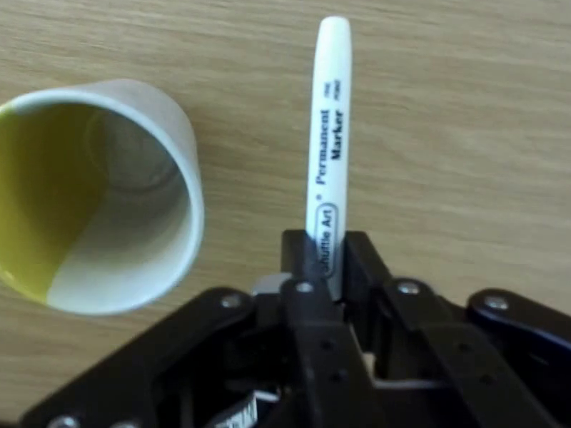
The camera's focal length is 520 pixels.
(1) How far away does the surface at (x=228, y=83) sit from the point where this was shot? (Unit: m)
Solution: The camera is 0.28 m from the surface at (x=228, y=83).
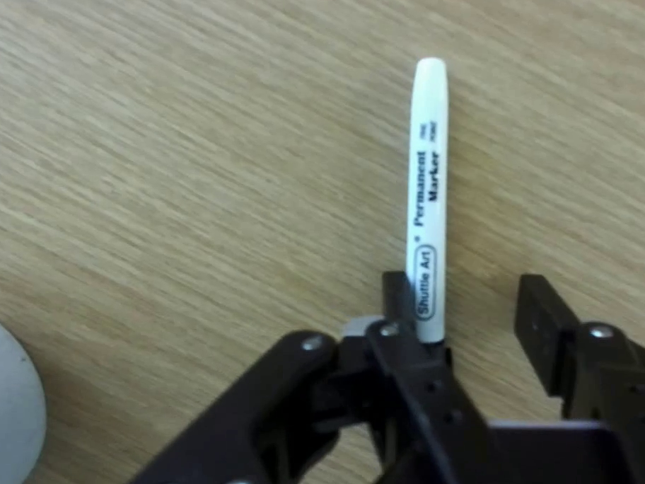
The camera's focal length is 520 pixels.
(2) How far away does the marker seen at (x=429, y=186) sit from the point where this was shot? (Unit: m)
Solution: The camera is 0.15 m from the marker seen at (x=429, y=186).
